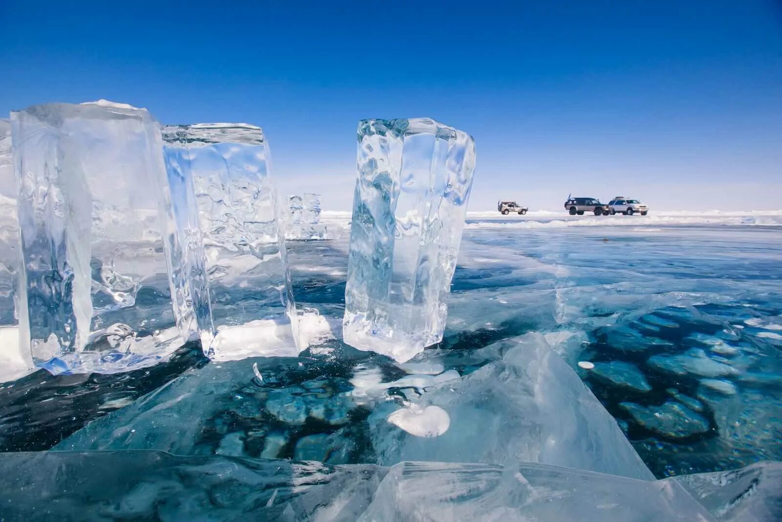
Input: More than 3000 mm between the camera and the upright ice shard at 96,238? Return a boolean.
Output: false
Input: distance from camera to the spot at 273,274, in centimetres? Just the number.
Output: 121.0
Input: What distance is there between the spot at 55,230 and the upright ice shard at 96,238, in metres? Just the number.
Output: 0.085
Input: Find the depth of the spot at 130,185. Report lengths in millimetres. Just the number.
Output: 1082
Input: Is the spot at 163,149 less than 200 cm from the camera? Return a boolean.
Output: true
